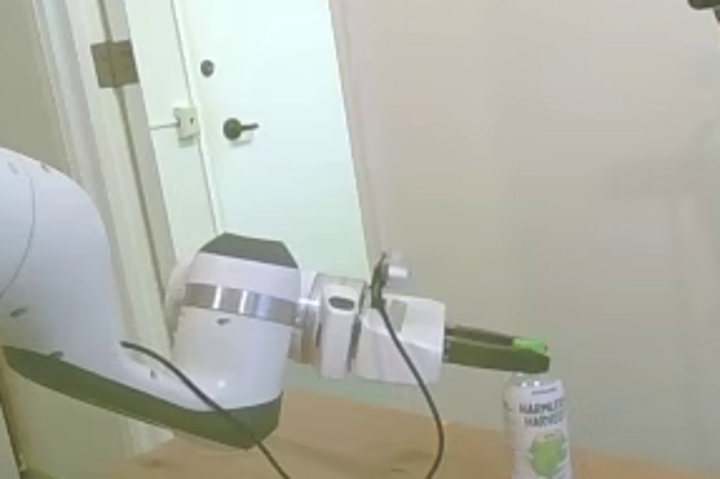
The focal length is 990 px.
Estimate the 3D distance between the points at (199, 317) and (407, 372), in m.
0.178
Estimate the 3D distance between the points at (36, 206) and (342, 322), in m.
0.293
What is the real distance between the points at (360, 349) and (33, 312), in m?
0.286
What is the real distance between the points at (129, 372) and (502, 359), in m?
0.343
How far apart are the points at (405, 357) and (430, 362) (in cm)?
2.2
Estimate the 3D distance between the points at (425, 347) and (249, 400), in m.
0.151
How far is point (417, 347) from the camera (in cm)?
82.9
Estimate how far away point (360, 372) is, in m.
0.844
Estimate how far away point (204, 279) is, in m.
0.805
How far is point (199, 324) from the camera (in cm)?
80.0
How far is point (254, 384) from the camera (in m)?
0.798
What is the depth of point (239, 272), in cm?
79.8
